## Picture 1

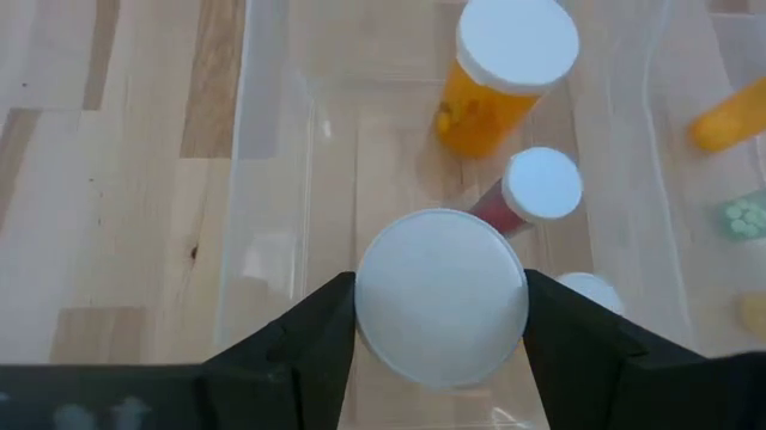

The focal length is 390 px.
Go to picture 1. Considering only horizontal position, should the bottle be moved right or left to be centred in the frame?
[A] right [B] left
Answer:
[B] left
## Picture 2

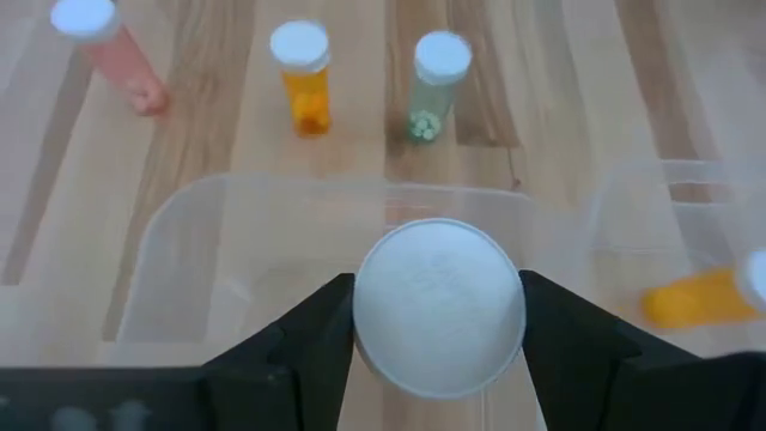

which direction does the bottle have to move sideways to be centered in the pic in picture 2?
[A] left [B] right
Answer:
[B] right
